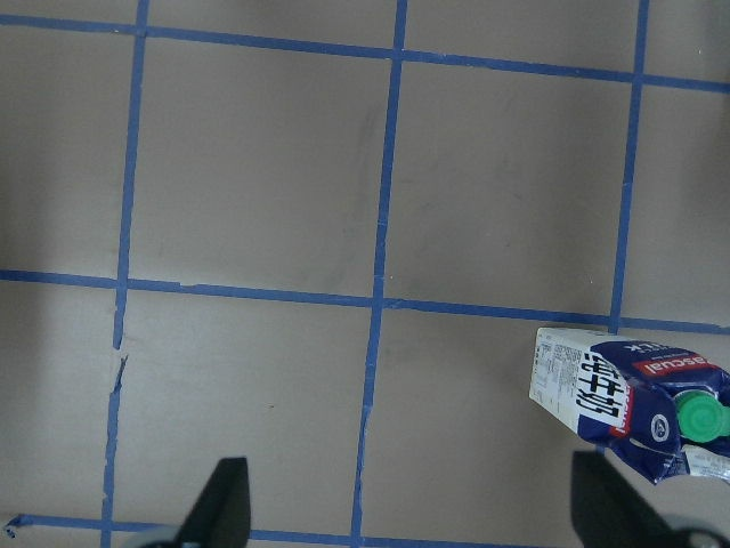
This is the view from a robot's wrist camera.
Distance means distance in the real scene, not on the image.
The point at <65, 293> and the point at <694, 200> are 61.9 cm apart.
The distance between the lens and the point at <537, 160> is 51.7 cm.
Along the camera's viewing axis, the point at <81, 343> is 50.8 cm out.
